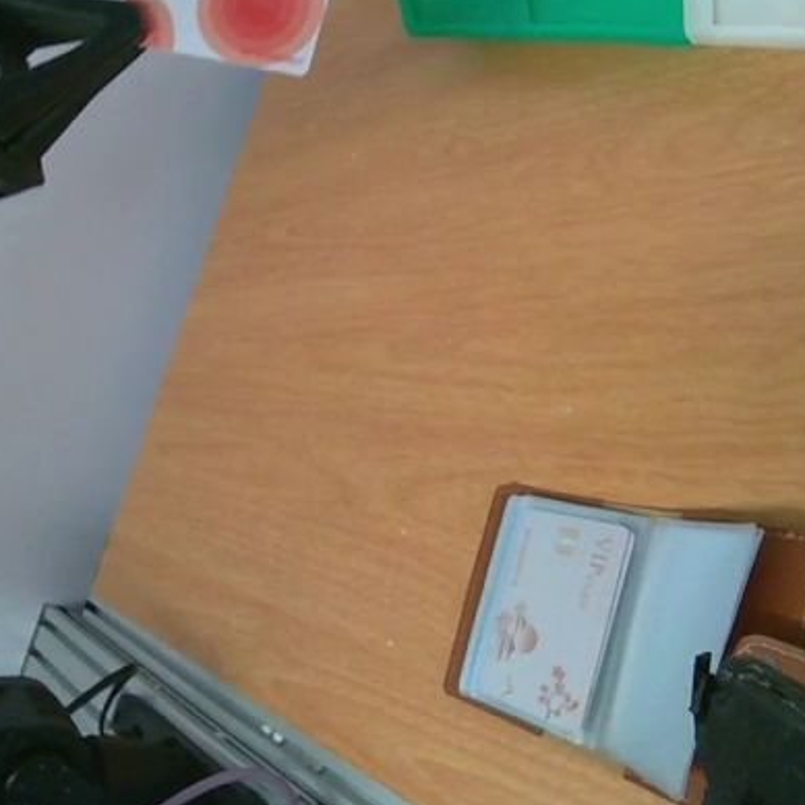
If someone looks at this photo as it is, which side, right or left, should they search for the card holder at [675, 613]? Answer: right
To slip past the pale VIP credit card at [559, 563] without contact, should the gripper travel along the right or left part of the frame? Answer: left
